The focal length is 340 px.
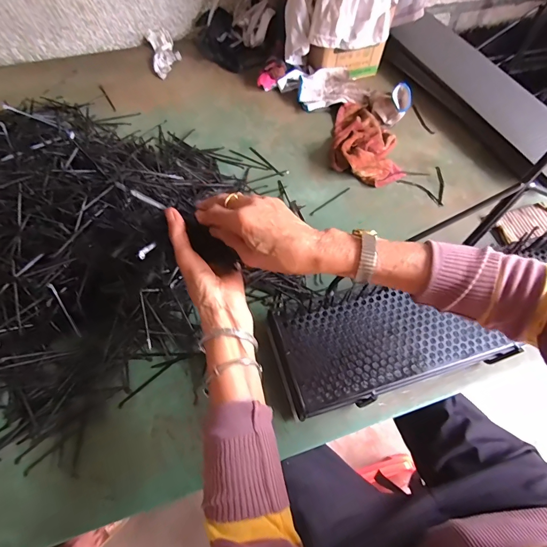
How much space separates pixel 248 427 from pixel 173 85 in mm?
833

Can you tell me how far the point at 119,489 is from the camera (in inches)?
17.09

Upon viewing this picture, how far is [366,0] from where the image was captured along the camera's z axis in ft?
2.233

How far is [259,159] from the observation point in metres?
0.720

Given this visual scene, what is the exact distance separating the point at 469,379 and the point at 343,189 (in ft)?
1.331

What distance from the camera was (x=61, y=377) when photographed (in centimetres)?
48.8

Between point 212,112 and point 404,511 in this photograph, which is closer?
point 404,511

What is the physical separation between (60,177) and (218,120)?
0.389 metres

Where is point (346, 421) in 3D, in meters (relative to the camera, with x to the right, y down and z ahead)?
(0.104, 0.209, 0.475)

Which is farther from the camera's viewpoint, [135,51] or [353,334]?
[135,51]

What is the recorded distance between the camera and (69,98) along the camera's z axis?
0.781 meters

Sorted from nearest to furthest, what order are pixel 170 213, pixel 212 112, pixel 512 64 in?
1. pixel 170 213
2. pixel 212 112
3. pixel 512 64

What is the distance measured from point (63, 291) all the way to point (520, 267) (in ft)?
1.830

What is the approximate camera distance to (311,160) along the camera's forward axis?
0.737m

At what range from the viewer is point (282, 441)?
1.507 ft

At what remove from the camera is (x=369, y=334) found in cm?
44.9

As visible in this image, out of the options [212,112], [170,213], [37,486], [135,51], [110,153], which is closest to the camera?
[170,213]

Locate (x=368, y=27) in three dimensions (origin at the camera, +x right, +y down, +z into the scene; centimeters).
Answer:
(20.5, -53.2, 72.5)

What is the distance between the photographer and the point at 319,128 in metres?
0.786

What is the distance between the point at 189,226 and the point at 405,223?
0.464 meters

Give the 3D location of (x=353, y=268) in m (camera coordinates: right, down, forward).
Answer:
(0.078, -0.005, 0.325)

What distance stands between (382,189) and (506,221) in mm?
242

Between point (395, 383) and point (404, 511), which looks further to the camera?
point (404, 511)
